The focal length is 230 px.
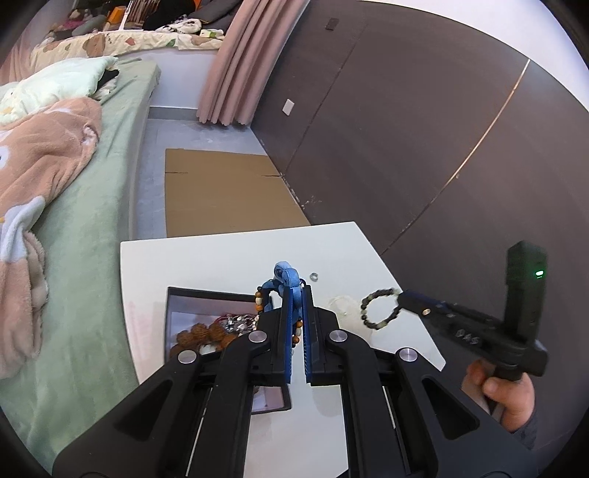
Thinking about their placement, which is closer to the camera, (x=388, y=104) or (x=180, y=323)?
(x=180, y=323)

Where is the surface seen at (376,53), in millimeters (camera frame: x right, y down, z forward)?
(365, -810, 710)

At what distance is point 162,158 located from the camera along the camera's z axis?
40.87 inches

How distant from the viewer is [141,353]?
16.9 cm

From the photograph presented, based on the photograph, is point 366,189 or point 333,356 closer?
point 333,356

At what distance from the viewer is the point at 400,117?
2.307ft

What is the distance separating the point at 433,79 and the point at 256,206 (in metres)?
0.969

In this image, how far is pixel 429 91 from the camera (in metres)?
0.581

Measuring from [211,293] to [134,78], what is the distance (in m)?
1.022

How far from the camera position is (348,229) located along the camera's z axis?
0.462m

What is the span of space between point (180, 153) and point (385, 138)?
1.070m

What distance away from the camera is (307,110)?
3.653ft

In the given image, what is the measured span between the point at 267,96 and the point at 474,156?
57.13 inches

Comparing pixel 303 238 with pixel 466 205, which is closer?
pixel 303 238

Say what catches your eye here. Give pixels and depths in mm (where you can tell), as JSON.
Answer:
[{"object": "black box", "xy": [176, 293], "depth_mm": 183}, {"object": "blue-flowered bracelet", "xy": [285, 275]}, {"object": "small ring", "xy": [313, 275]}, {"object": "white tabletop", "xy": [228, 257], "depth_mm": 300}]

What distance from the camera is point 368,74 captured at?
772mm

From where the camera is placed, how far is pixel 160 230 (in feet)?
2.535

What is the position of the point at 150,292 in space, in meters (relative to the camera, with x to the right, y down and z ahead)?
(-0.166, 0.065, 0.218)
